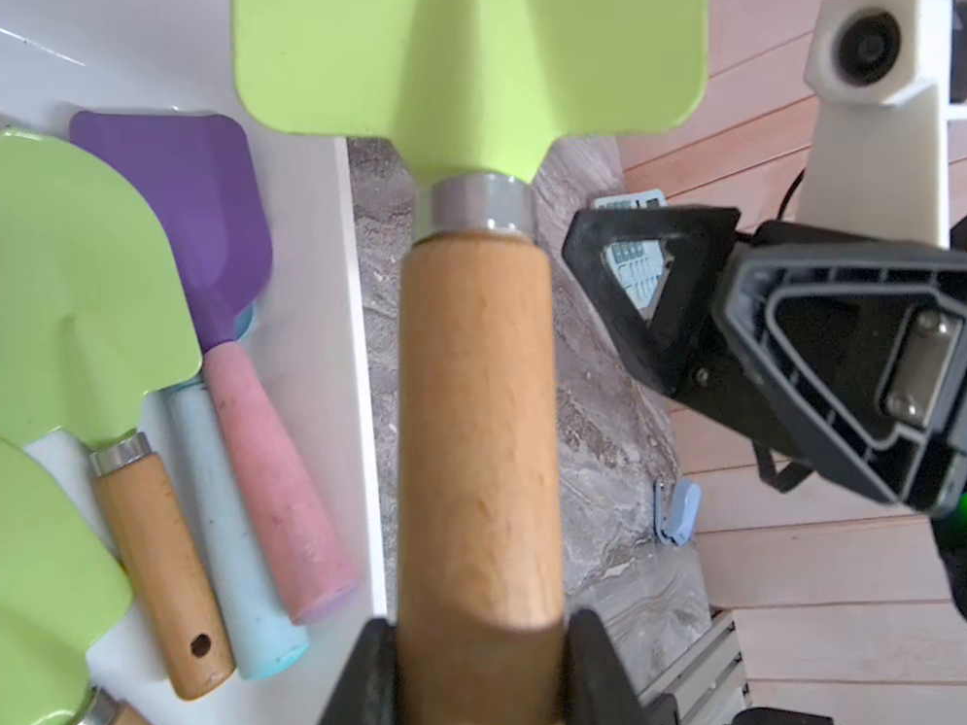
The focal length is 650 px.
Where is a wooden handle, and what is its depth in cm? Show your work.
Pixel: (482, 534)
Edge pixels: (398, 538), (560, 539)
Size in the image = √((560 − 398)² + (539 − 538)²) = 162 px
Physical size ≈ 1.9 cm
Depth = focal length × physical size / size in the image = 650 × 1.9 / 162 = 7.6 cm
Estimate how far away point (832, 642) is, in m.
0.68
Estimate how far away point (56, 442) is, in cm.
22.5
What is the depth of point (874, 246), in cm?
17.1
